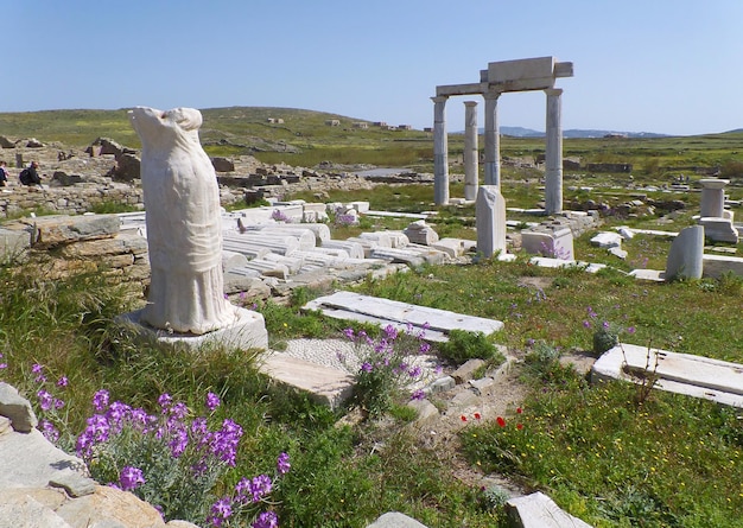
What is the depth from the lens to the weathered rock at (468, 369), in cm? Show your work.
Edges: (456, 382), (484, 361)
Actual size parallel to the image plane ≈ 34.7 cm
Size in the image = √((484 − 456)² + (382 − 361)²) = 35 px
Focal length ≈ 600 px
Distance from the camera = focal length × actual size / size in the image = 600 × 34.7 / 35 = 594.9 cm
